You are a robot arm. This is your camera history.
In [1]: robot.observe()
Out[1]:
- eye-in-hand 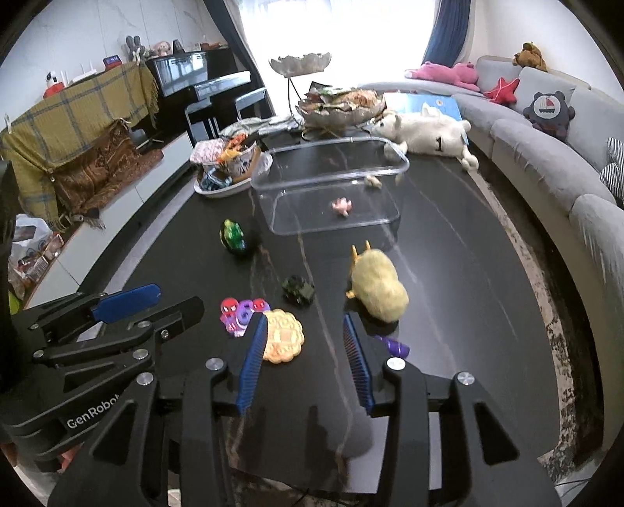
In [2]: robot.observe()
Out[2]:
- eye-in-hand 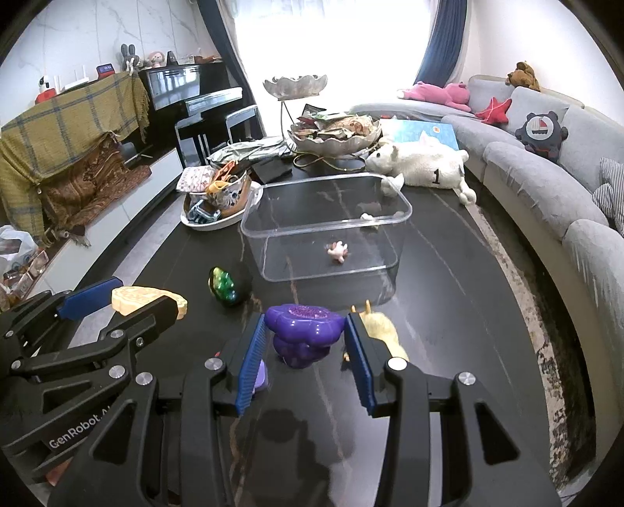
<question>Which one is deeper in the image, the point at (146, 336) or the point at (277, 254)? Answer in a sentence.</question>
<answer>Between the point at (277, 254) and the point at (146, 336), the one lying at greater depth is the point at (277, 254).</answer>
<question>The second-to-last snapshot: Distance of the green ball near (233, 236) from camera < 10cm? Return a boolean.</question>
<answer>false</answer>
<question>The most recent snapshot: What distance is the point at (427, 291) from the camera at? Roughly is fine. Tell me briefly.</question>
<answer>Measured from the camera, the point at (427, 291) is 31cm away.</answer>
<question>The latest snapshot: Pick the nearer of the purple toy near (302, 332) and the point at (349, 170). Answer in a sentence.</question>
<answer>Between the purple toy near (302, 332) and the point at (349, 170), the one closer to the camera is the purple toy near (302, 332).</answer>
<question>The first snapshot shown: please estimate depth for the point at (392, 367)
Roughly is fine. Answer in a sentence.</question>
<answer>The distance between the lens and the point at (392, 367) is 7cm.</answer>
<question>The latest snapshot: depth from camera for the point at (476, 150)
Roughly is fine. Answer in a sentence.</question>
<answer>The range from the camera to the point at (476, 150) is 101cm.</answer>
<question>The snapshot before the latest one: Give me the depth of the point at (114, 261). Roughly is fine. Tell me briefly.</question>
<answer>The point at (114, 261) appears at a camera distance of 105cm.</answer>
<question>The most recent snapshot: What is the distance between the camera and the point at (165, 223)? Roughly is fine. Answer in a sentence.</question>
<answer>The range from the camera to the point at (165, 223) is 141cm.</answer>
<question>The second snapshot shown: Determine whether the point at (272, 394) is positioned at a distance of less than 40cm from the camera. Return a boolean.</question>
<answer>true</answer>
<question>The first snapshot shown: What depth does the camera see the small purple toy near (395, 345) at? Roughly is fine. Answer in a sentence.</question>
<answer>Seen from the camera, the small purple toy near (395, 345) lies at a depth of 20cm.</answer>
